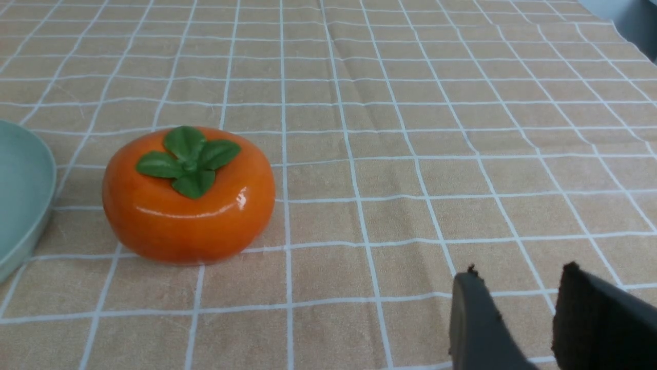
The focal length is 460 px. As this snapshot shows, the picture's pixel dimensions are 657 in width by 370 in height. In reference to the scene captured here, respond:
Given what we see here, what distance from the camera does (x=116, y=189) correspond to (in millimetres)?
233

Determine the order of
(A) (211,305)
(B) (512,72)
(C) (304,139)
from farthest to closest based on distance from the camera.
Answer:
(B) (512,72), (C) (304,139), (A) (211,305)

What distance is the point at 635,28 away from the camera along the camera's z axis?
2.607 ft

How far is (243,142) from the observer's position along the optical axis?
261mm

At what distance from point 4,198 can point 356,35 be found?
35.1cm

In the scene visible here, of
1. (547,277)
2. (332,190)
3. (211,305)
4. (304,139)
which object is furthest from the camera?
(304,139)

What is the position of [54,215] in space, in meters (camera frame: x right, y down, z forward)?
(-0.174, 0.013, 0.287)

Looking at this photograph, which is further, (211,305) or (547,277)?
(547,277)

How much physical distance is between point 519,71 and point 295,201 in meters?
0.28

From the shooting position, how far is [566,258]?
11.14 inches

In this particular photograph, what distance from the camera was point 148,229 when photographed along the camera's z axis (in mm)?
227

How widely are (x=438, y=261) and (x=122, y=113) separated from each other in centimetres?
26.9

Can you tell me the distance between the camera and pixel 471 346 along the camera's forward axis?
8.4 centimetres

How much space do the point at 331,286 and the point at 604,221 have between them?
0.19 metres

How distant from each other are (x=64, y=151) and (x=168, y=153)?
5.32 inches

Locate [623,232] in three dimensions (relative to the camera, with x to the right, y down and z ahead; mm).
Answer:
(184, 25, 301)

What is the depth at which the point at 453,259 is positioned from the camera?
27.8 centimetres

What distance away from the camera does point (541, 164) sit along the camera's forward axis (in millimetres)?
349

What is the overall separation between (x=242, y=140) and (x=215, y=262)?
7.0 centimetres

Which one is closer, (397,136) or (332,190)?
(332,190)

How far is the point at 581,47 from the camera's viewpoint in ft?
1.64

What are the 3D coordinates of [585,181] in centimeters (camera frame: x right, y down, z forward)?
(17.8, -0.9, 33.7)

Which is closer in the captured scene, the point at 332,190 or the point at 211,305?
the point at 211,305
